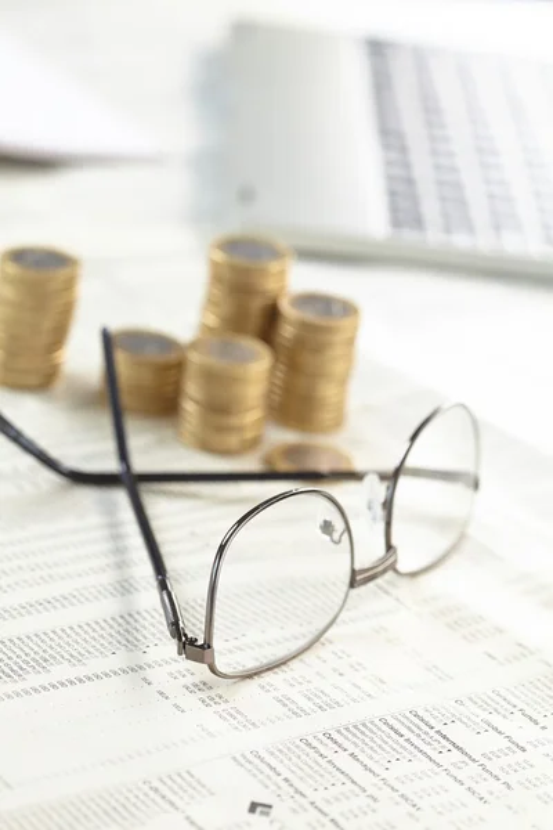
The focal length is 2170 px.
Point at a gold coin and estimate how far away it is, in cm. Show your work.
Pixel: (307, 458)
Endpoints: (266, 457), (351, 461)
Span in pixels = √((351 − 266)² + (461 − 457)²) = 85 px
True span ≈ 2.2 cm
Depth = focal length × true span ÷ span in pixels = 2170 × 2.2 ÷ 85 = 56.2 cm
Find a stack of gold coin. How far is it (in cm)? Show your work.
Pixel: (313, 361)
Endpoints: (306, 430), (320, 293)
Span in pixels = √((320 − 306)² + (430 − 293)²) = 138 px
True span ≈ 3.6 cm
Depth = focal length × true span ÷ span in pixels = 2170 × 3.6 ÷ 138 = 56.6 cm
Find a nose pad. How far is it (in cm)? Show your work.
Pixel: (373, 513)
Endpoints: (372, 473), (373, 558)
Span in pixels = √((373 − 372)² + (558 − 473)²) = 85 px
True span ≈ 2.0 cm
Depth = focal length × true span ÷ span in pixels = 2170 × 2.0 ÷ 85 = 51.1 cm
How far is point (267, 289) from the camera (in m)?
0.578
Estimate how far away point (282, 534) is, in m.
0.483
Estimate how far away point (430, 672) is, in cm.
47.0
